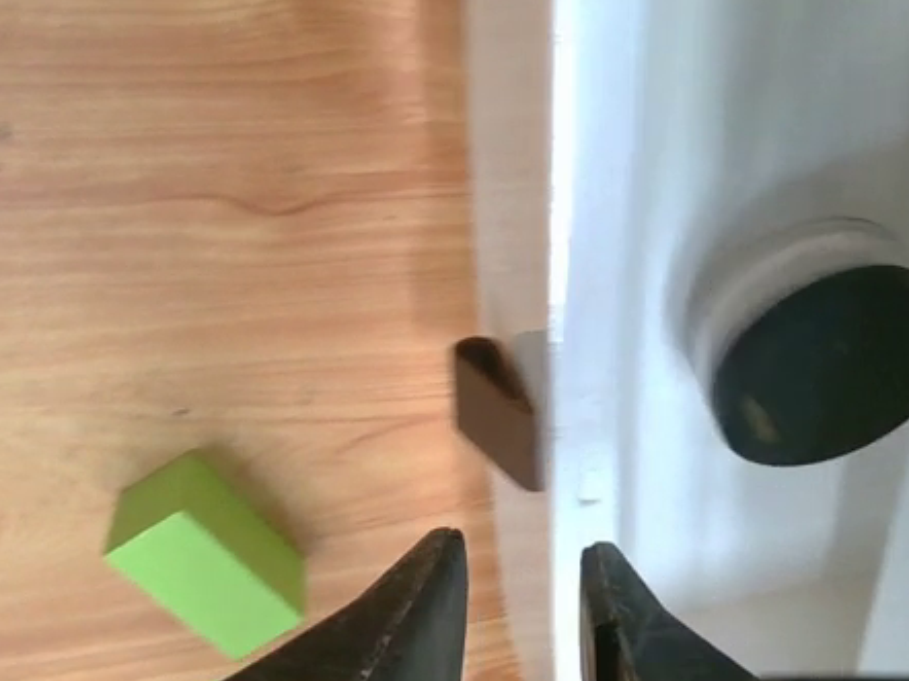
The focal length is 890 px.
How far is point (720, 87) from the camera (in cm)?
20.6
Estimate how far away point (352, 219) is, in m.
0.209
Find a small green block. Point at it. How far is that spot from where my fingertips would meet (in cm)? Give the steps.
Where the fingertips would meet: pixel (519, 550), depth ≈ 14.9 cm
Small green block: pixel (196, 550), depth ≈ 21.9 cm
Ahead = object depth - fingertip depth = 21.9 - 14.9 = 7.0 cm
Right of the fingertips ≈ -8.3 cm
Down from the fingertips ≈ 0.9 cm
Total distance = √(ahead² + right² + down²) = √(7.0² + (-8.3)² + 0.9²) = 10.9 cm
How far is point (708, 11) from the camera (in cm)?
19.7
